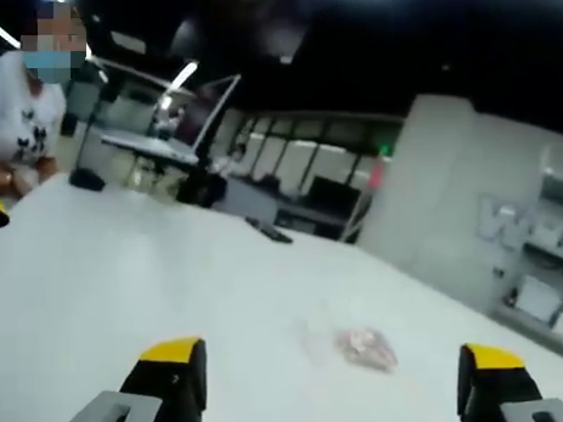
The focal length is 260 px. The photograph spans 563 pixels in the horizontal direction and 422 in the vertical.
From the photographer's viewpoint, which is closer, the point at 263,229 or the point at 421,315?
the point at 421,315

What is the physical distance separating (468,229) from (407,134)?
131.5 centimetres

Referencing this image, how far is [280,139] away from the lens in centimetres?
510.3

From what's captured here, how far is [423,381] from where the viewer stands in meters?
0.24

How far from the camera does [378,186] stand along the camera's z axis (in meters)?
2.82

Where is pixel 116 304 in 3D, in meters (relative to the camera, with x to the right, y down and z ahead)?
(-0.170, 0.087, 0.207)

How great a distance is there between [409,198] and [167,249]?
2.66 metres

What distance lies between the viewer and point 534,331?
3.861ft

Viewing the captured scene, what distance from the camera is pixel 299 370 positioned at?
0.22m

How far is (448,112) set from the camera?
7.779ft

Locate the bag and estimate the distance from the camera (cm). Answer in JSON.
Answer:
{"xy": [365, 348], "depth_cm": 26.3}

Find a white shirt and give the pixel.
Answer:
(6, 119)

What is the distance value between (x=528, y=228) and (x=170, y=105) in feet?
18.62

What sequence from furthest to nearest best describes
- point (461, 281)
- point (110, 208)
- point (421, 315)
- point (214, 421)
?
point (461, 281), point (421, 315), point (110, 208), point (214, 421)

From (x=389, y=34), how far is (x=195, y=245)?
2.83 metres

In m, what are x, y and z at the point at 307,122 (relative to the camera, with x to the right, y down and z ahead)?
(0.448, -1.711, 4.752)

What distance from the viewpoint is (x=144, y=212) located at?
0.50 metres

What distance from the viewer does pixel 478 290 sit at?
1.84 metres

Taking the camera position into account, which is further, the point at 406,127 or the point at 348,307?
the point at 406,127
